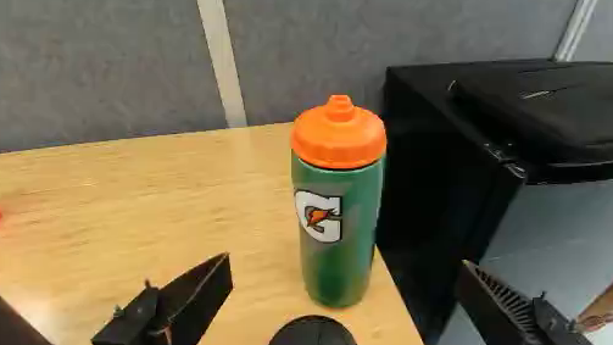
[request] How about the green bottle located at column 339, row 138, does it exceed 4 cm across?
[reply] yes
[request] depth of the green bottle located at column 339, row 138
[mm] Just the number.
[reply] 180
